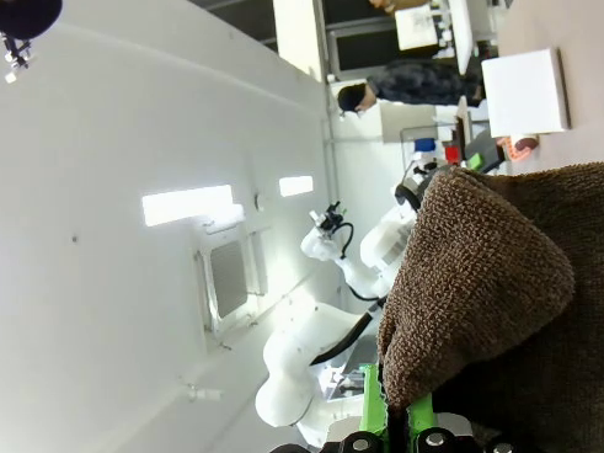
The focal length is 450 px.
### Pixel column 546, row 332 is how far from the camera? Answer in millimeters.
115 millimeters.

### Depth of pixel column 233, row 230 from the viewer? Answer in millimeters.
3632 millimeters.

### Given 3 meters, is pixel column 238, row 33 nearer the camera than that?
No.

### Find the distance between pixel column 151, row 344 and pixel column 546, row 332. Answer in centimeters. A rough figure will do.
264 centimeters.

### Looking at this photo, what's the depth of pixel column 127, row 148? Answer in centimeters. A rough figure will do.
246 centimeters.

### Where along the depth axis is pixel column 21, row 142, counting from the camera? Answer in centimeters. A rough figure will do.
173 centimeters.

